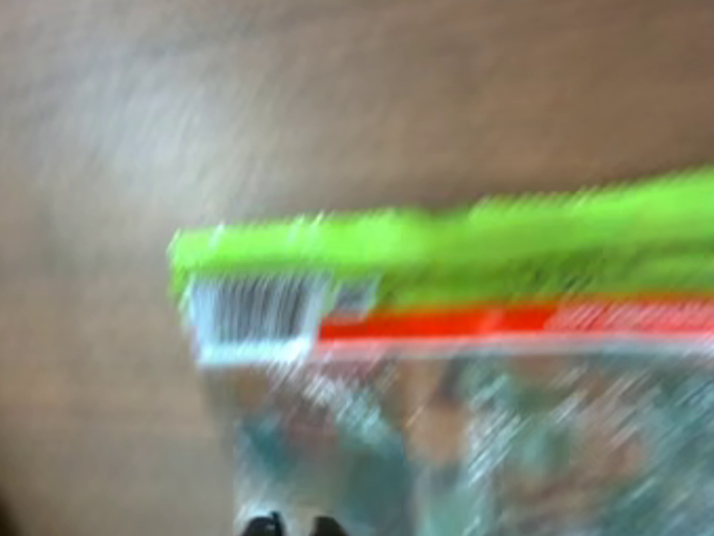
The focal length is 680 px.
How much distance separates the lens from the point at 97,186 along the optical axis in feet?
0.660

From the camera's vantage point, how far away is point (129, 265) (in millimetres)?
201

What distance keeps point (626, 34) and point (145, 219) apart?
0.133 meters

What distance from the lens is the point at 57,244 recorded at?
208 millimetres

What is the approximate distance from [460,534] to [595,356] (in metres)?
0.057

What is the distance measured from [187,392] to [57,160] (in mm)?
82

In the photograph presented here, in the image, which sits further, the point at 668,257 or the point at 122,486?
the point at 122,486

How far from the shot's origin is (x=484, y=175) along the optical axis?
16.8cm

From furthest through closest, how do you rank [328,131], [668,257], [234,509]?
[234,509], [328,131], [668,257]

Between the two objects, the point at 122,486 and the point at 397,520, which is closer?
the point at 397,520

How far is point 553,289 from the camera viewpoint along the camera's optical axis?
162 millimetres

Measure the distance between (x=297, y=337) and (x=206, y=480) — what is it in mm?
57

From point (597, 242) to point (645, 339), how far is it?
0.024m

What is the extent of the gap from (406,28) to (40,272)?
135 millimetres

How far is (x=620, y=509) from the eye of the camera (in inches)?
6.39

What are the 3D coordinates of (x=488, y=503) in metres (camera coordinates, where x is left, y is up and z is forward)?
(-0.032, -0.059, 0.171)

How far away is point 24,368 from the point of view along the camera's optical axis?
0.718 feet

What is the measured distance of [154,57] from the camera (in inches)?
7.49

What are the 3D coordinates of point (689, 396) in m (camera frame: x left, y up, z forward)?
(-0.073, -0.028, 0.156)

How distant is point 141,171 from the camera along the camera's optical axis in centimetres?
19.6

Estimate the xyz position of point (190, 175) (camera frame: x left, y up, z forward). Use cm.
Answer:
(4.8, 2.6, 19.1)

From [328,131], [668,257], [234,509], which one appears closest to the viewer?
[668,257]

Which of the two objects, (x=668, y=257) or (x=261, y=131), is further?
(x=261, y=131)
